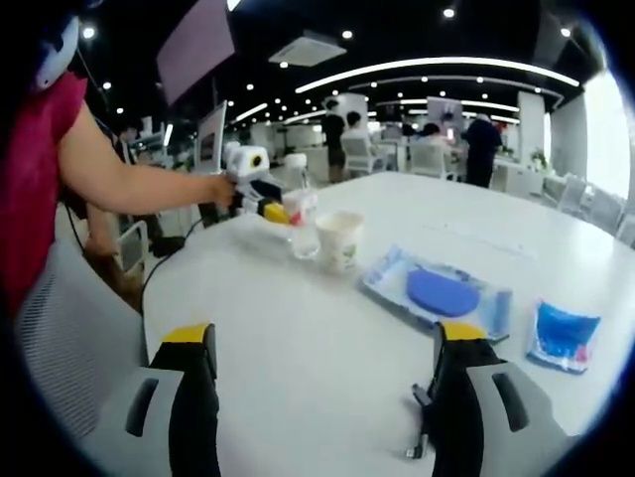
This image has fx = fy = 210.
I need to know which is nearer the camera, point 229,316 or point 429,201.
a) point 429,201 b) point 229,316
b)
How far from point 382,369 is the white paper cup at 339,238?
a) 0.093 m b) 0.050 m c) 0.027 m d) 0.173 m
d)
Given 1.4 m, is point 464,80 nearer the camera than that?
a) No b) Yes
a)
Compare the depth of the white paper cup at 339,238 and point 382,369; which is closer to the camera?
a) the white paper cup at 339,238 b) point 382,369
b)
What is the distance between point 416,191 and point 211,242, measured point to point?
a) 0.325 m b) 3.187 m c) 0.696 m d) 1.489 m
c)
How much is the distance from point 429,201 to point 355,364?
a) 1.243 m b) 0.581 m c) 0.272 m
b)
Distance from camera to point 355,364: does it exceed 0.29 m?
a) No b) Yes
a)
